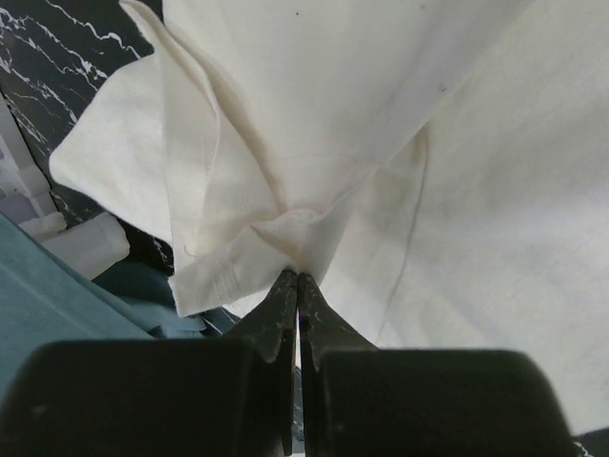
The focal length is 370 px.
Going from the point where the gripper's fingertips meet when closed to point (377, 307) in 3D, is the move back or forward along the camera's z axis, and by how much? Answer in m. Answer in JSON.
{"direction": "forward", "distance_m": 0.041}

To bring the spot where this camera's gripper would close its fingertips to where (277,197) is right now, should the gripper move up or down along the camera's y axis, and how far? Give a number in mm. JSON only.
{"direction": "up", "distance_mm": 34}

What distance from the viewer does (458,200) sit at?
132mm

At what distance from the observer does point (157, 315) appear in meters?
0.352

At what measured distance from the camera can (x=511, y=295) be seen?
139 mm

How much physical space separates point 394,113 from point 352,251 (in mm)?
74

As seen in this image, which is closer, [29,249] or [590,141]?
[590,141]

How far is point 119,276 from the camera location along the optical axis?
1.182 ft

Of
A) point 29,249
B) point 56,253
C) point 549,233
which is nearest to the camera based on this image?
point 549,233

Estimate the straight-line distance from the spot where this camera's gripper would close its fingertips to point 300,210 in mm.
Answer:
28

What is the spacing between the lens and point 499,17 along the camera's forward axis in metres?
0.092

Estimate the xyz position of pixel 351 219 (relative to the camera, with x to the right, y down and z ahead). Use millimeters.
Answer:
(20, -6, 167)

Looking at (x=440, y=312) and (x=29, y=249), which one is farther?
(x=29, y=249)

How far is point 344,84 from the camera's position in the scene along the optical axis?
131 millimetres

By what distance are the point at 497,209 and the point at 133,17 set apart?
0.534 ft

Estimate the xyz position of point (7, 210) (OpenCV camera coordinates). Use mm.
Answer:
(-424, -30, 521)

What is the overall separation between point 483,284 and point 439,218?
0.104 feet

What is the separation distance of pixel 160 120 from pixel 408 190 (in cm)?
11.0

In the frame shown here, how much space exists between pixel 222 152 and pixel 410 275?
9.6 cm

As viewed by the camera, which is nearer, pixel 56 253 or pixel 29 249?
pixel 29 249

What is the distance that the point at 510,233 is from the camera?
0.417 feet

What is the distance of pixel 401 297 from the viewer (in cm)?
17.4

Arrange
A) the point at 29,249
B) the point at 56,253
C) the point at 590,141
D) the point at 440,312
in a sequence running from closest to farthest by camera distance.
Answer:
1. the point at 590,141
2. the point at 440,312
3. the point at 29,249
4. the point at 56,253

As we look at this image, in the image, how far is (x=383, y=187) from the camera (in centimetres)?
14.6

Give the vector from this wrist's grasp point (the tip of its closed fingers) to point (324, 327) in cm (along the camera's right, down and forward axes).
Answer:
(0.6, 0.3, -6.2)

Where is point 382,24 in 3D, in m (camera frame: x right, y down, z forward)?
(0.024, -0.064, 0.114)

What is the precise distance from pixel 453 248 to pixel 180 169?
0.119m
